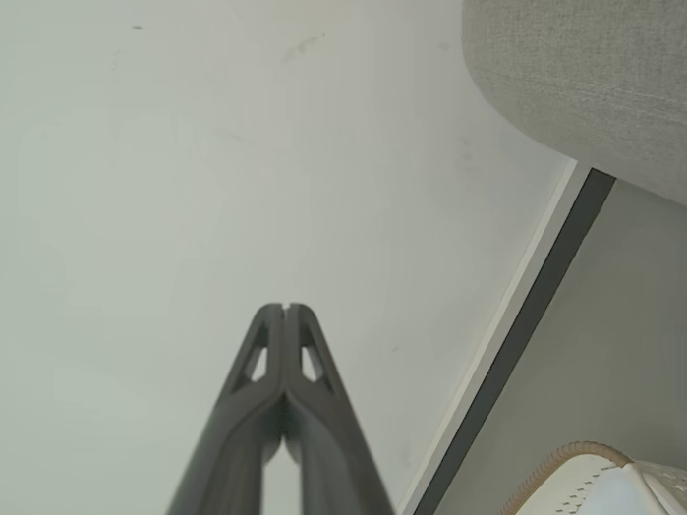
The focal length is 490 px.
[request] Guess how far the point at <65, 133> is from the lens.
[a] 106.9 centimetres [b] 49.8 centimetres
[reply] b
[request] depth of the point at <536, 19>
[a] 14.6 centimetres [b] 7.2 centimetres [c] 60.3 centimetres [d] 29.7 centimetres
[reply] d
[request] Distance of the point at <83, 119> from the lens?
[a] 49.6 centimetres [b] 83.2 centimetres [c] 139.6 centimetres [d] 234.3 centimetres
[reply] a
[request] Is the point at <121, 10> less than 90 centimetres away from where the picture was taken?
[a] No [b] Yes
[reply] b
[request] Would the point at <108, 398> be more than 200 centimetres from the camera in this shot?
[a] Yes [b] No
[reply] b
